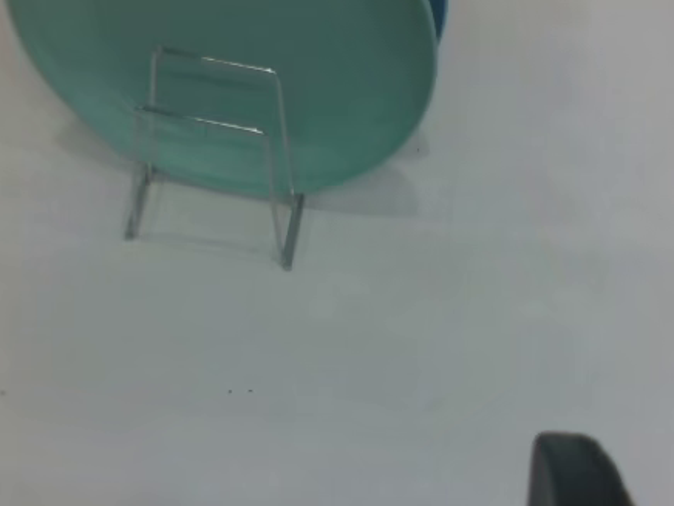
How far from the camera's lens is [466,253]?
501 millimetres

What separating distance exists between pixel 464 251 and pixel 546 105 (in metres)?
0.12

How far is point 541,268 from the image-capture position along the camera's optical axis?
50.0 cm

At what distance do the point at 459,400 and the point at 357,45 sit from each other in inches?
6.88

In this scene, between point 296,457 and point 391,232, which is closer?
point 296,457

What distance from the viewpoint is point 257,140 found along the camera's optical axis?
49.2cm

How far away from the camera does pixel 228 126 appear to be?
482 mm

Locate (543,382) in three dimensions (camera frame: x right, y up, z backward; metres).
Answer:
(0.101, -0.064, -0.465)

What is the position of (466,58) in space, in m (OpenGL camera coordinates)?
(0.078, 0.118, -0.575)

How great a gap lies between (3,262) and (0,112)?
9.9 cm

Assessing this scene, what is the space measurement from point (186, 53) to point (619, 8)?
0.30m

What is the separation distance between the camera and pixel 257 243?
0.49 metres

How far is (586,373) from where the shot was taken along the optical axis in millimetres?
470

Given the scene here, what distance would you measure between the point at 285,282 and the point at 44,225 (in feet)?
0.43

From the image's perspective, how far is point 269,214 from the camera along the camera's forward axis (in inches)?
19.83

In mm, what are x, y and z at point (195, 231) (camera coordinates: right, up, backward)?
(-75, 11, -494)

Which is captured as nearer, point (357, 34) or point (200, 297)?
point (357, 34)

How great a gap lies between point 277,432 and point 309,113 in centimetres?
15.7

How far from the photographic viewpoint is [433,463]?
43.8 cm

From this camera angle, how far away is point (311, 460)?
433 mm
